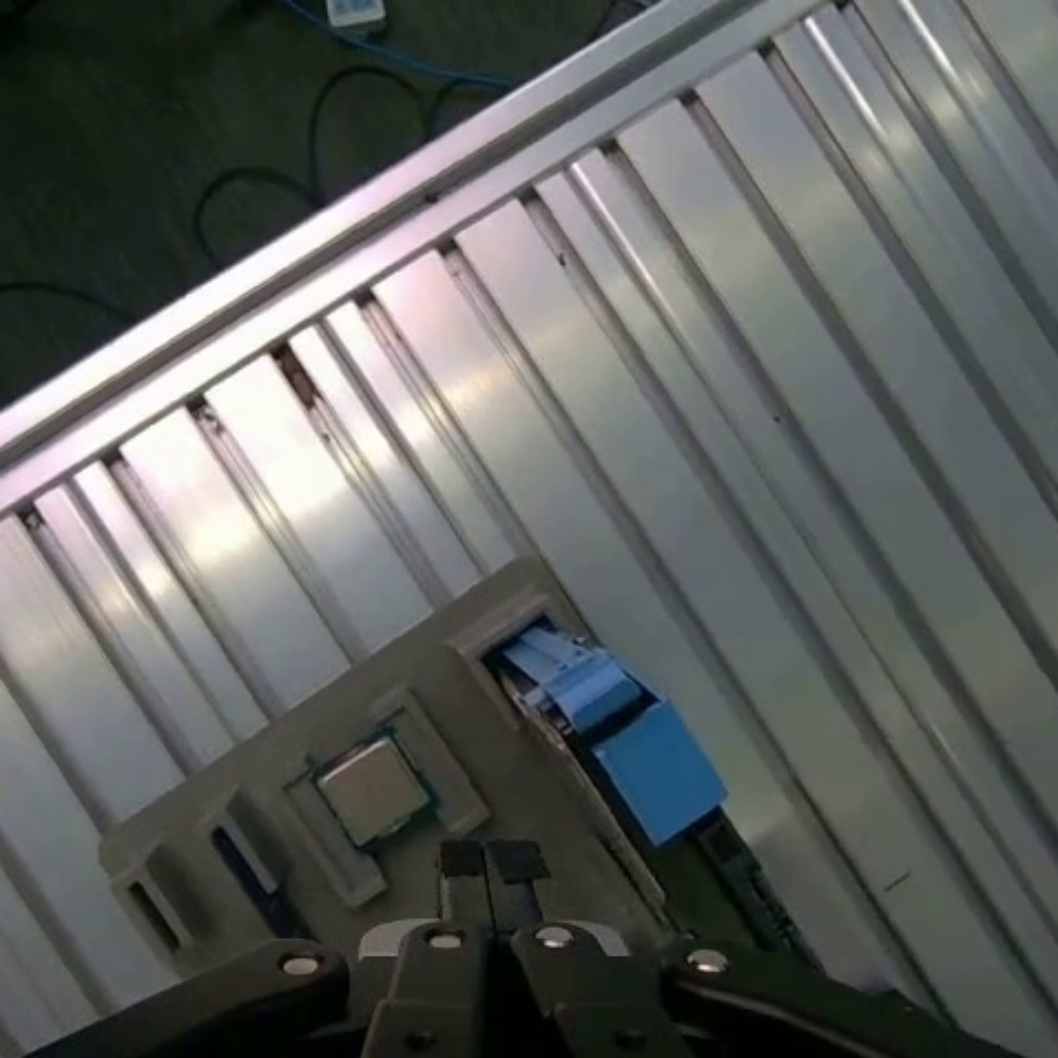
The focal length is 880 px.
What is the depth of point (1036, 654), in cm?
36.4
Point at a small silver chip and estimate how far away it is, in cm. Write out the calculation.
Pixel: (372, 791)
Edges: (337, 815), (411, 767)
Size in pixels = √((411 − 337)² + (815 − 767)²) = 88 px
Physical size ≈ 3.3 cm
Distance = focal length × physical size ÷ size in pixels = 880 × 3.3 ÷ 88 = 33.0 cm
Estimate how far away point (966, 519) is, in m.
0.365
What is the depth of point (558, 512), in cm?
35.7
